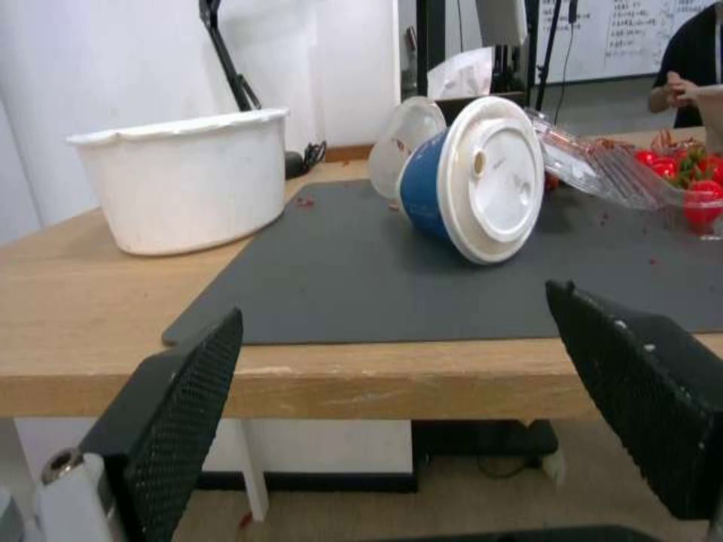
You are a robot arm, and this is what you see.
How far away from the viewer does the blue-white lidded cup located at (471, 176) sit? About 248 mm.
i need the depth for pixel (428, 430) About 1154 mm.
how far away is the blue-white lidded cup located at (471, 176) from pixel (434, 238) About 87 mm.
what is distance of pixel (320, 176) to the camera About 638 mm.
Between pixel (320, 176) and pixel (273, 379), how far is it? About 473 mm.
